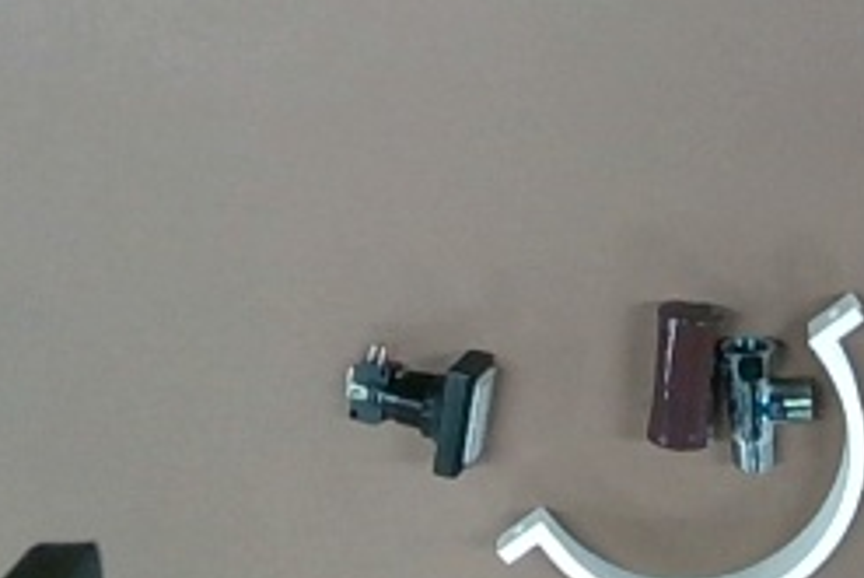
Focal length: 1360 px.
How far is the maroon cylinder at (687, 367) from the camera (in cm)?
61.1
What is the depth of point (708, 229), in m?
0.609
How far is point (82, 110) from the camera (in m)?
0.619
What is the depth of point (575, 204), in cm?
61.1
